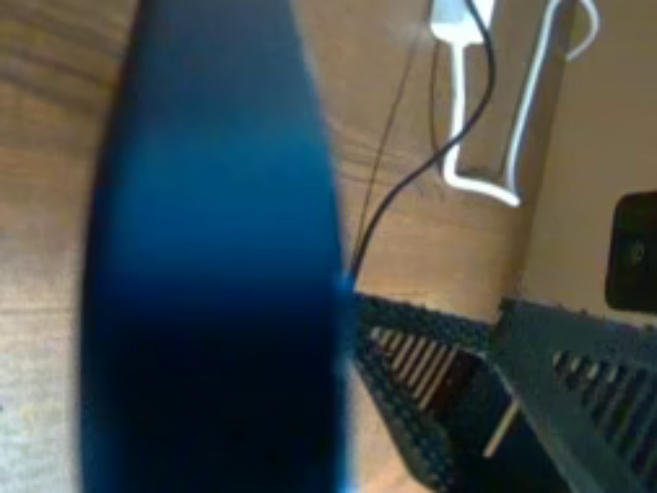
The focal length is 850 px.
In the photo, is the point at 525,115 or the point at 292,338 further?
the point at 525,115

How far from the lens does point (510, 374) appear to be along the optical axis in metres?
0.207

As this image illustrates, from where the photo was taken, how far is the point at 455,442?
1.017 ft

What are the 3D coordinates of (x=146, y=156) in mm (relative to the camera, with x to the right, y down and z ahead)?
(-13, -6, 58)

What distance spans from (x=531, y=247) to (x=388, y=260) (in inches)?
18.08

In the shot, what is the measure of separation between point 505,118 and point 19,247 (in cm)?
60.9

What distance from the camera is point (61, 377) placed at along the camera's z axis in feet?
0.973

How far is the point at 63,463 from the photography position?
308 millimetres

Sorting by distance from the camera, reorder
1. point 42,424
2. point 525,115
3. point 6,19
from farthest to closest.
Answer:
point 525,115 → point 42,424 → point 6,19

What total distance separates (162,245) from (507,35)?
0.742 metres

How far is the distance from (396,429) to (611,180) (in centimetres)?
73.8

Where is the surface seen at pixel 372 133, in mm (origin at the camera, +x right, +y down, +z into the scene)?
(25, -68, 515)

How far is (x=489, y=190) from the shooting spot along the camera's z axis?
739mm

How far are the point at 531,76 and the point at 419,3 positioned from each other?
325mm

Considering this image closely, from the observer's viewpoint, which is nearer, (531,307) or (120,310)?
(120,310)

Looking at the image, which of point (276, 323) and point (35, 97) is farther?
point (35, 97)

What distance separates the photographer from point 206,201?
0.184 feet

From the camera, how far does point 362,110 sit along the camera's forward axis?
49.5 centimetres

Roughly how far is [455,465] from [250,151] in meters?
0.268

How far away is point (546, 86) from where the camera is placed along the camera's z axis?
3.068 feet

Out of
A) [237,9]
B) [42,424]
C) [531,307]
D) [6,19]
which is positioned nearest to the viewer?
[237,9]

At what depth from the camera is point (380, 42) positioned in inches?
19.70

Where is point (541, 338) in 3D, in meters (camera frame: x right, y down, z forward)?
(0.050, 0.022, 0.209)
